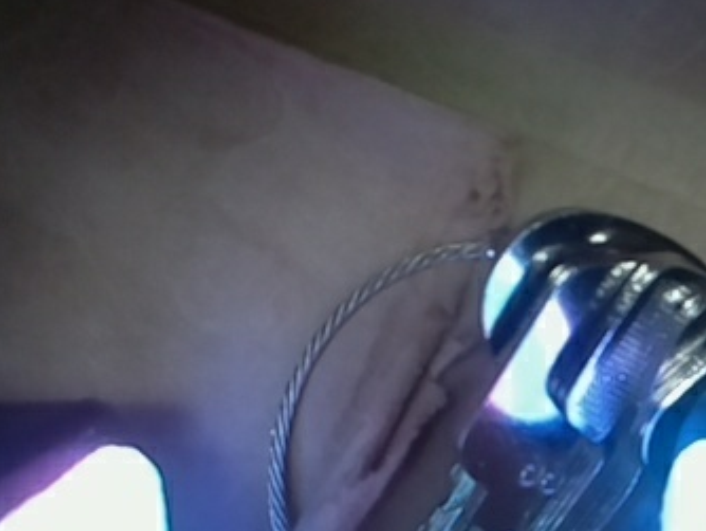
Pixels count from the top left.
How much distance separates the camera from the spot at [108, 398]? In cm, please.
approximately 7.7 cm
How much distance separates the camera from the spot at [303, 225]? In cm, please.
approximately 7.5 cm
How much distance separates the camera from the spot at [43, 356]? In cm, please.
approximately 7.7 cm
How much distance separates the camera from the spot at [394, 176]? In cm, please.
approximately 7.4 cm
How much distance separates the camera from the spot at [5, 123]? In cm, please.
approximately 7.7 cm
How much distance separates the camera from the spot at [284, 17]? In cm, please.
approximately 7.2 cm
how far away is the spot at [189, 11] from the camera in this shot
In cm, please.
approximately 7.3 cm
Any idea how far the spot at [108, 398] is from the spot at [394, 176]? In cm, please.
approximately 3.9 cm
